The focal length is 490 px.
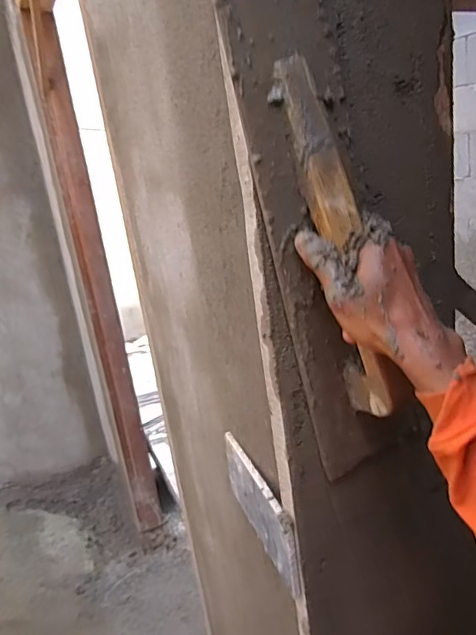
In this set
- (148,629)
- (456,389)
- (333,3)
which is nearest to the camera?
(456,389)

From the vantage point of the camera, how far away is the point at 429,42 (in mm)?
428

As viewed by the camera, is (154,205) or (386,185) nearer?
(386,185)

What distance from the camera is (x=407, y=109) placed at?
43.6 centimetres

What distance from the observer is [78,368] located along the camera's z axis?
2.334 metres

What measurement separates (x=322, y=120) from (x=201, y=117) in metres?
0.149

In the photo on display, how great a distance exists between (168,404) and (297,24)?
74.7 centimetres

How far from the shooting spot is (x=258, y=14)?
13.85 inches

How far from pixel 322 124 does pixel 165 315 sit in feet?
1.670

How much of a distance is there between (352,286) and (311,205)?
0.261ft

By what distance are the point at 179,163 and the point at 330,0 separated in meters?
0.253

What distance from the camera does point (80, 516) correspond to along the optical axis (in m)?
2.330

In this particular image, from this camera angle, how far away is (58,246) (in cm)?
218.6

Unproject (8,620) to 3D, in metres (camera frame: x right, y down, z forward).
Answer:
(-0.809, 1.073, 1.827)

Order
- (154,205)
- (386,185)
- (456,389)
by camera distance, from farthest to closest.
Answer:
1. (154,205)
2. (386,185)
3. (456,389)

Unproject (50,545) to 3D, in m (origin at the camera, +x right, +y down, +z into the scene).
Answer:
(-0.752, 0.919, 2.056)

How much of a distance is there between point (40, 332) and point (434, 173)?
2.068 meters

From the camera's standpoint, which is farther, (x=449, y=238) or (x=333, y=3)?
(x=449, y=238)

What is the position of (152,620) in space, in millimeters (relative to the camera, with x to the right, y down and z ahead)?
(-302, 1080, 1813)

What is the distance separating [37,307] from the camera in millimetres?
2205

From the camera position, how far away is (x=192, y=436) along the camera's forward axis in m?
0.877

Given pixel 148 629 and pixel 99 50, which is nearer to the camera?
pixel 99 50

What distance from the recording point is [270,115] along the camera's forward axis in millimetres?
374
